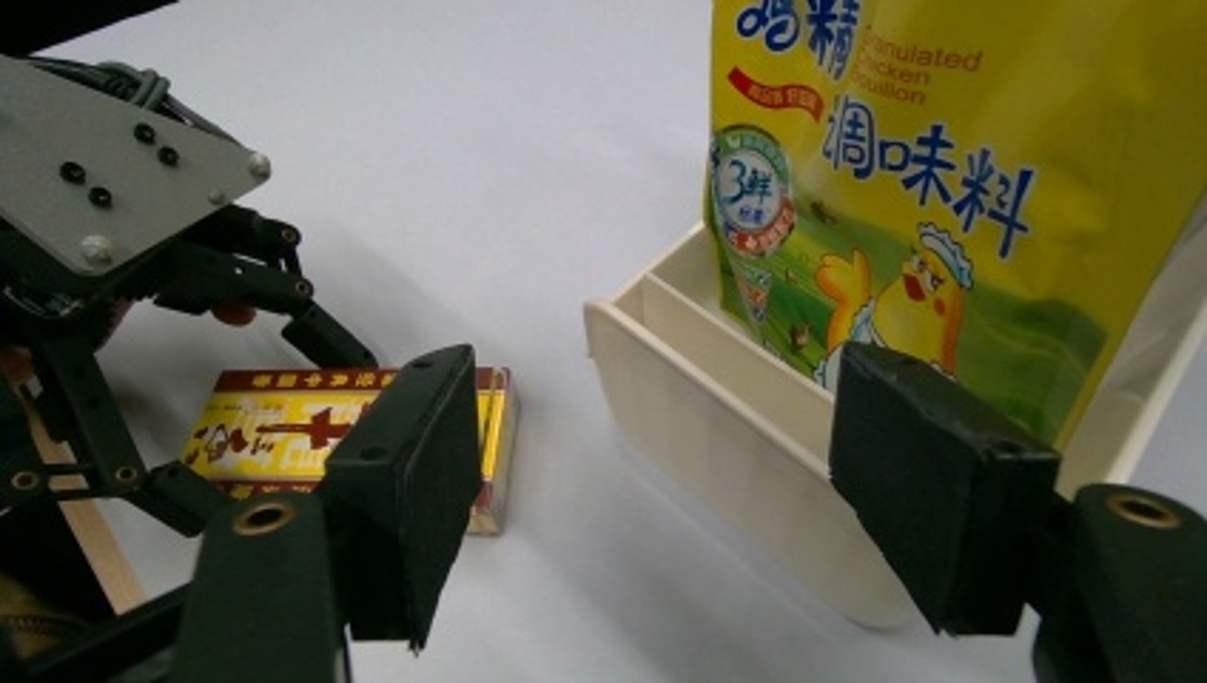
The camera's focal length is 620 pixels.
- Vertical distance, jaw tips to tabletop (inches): 5.0
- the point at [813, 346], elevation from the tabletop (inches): 2.4
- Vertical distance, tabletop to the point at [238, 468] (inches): 1.0
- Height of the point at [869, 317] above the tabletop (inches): 3.3
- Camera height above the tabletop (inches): 8.7
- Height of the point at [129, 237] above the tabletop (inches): 4.4
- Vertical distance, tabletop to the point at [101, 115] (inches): 5.4
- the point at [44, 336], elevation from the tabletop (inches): 3.6
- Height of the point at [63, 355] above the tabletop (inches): 3.4
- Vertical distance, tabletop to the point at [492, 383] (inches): 0.9
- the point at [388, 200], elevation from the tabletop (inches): 0.0
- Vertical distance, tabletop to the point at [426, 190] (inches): 0.0
